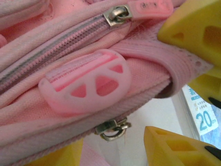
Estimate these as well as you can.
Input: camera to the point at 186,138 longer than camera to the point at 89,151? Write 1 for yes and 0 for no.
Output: 0
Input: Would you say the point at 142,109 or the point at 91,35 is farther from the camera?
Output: Probably the point at 142,109.
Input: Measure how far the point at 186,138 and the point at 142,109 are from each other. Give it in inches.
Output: Somewhere around 5.0 in.
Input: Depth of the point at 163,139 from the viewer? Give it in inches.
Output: The depth is 2.8 in.
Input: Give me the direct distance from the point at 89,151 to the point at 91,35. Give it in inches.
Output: 5.7 in
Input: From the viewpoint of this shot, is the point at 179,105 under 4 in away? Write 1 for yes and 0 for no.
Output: 0
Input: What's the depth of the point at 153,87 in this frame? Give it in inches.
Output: Roughly 2.0 in.
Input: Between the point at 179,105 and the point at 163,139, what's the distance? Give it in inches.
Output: Around 6.7 in, point to point.
